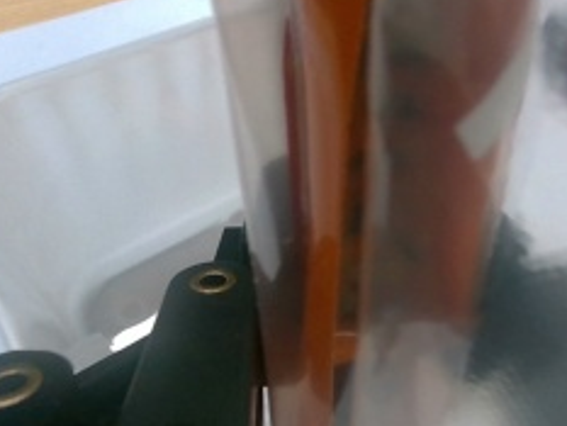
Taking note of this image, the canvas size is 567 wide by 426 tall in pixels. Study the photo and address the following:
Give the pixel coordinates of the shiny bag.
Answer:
(395, 169)

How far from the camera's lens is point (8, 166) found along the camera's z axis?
0.496ft

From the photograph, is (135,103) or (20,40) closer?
(135,103)

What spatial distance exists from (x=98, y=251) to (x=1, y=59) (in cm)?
12.9

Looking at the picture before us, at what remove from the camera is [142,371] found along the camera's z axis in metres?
0.062

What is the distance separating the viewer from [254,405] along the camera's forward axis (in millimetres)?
60

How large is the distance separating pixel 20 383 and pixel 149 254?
156 millimetres

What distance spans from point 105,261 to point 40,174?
58mm

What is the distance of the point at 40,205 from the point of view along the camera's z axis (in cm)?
17.1

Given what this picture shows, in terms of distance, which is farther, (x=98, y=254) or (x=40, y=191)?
(x=98, y=254)

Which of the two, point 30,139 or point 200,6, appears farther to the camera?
point 200,6

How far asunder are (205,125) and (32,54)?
137 mm

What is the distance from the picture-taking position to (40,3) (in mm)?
310

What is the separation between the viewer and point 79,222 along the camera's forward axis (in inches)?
7.51

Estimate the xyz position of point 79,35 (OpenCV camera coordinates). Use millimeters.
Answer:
(-105, -92, 283)

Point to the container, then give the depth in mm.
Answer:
[76,169], 172 mm

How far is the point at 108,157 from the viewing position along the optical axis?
0.575ft

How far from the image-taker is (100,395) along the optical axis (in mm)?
69

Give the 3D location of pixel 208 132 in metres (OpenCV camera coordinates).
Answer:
(-0.027, -0.029, 0.193)
